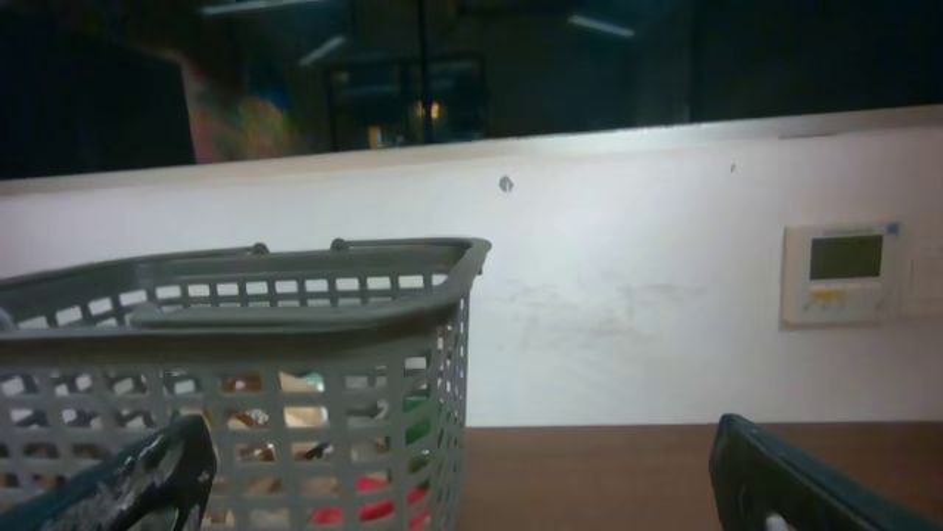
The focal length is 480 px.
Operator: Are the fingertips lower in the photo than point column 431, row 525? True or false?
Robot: false
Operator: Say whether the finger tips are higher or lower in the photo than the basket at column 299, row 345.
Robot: lower
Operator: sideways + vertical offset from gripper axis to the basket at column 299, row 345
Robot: left by 8.9 centimetres, then down by 7.2 centimetres
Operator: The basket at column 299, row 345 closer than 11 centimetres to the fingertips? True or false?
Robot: false
